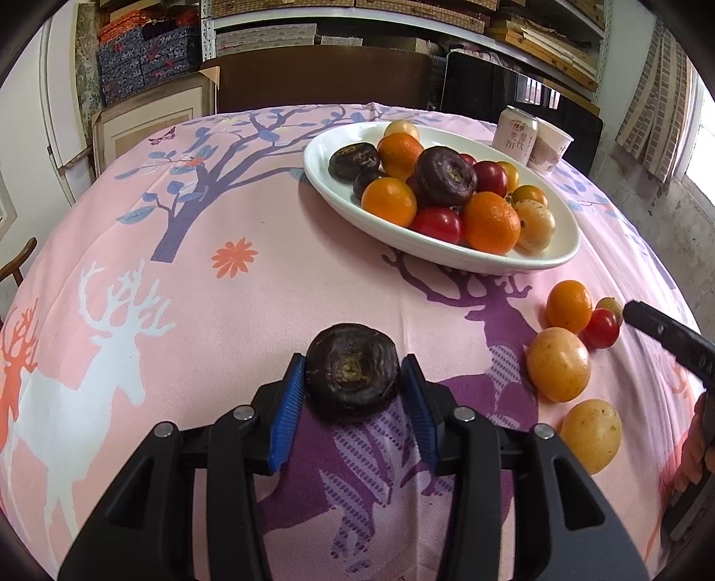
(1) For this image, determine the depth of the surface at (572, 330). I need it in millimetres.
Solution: It's 135 millimetres away.
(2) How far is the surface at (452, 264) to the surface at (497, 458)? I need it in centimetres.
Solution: About 11.6 centimetres, straight-line.
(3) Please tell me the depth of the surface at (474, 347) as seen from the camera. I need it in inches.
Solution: I'd estimate 5.5 inches.
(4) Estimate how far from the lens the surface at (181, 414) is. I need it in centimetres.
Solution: It's about 10.4 centimetres away.
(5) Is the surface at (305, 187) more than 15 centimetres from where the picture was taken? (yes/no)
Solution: yes
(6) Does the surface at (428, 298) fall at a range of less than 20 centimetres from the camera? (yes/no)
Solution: yes
